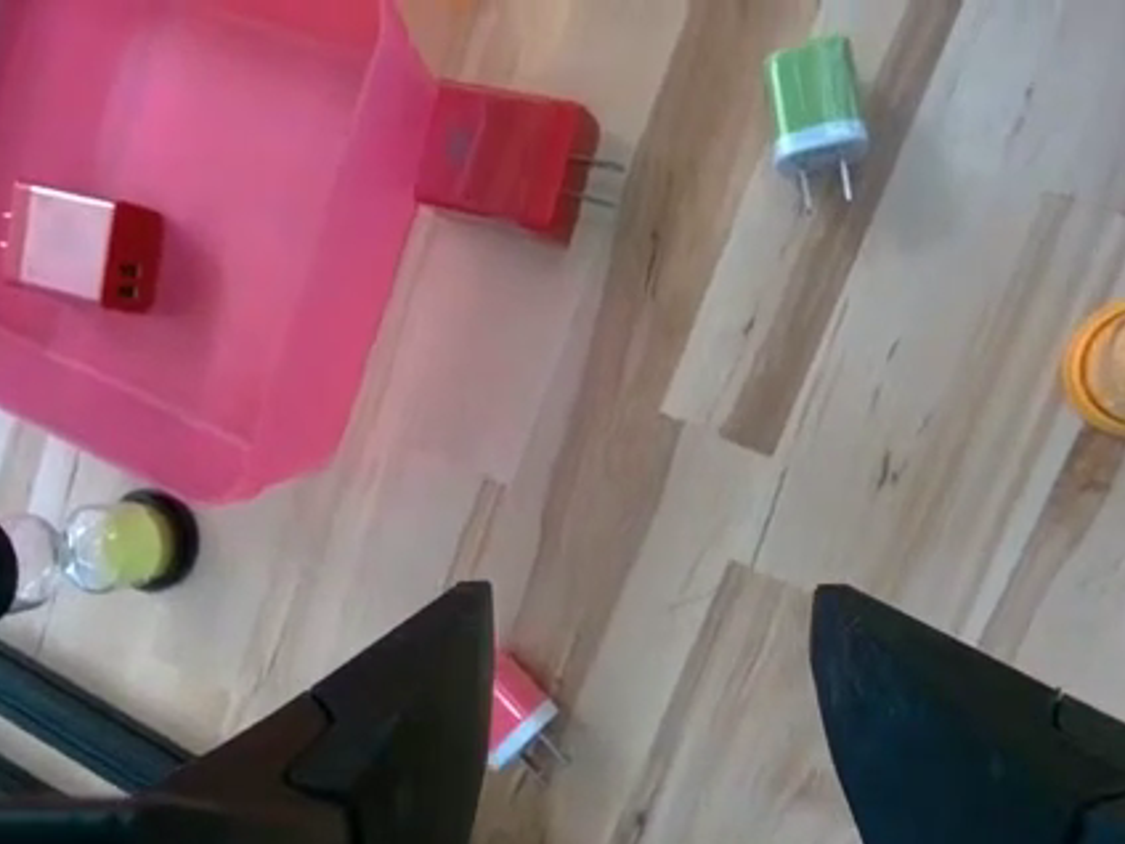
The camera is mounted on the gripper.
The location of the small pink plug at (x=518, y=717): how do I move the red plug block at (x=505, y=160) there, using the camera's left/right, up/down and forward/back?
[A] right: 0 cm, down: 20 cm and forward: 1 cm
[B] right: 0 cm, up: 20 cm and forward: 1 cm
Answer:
A
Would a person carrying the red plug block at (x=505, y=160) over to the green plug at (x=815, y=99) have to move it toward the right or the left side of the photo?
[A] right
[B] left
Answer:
A
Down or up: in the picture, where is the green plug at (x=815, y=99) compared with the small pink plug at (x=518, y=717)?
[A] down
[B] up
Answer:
B
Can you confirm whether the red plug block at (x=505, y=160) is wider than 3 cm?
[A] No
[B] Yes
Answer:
B
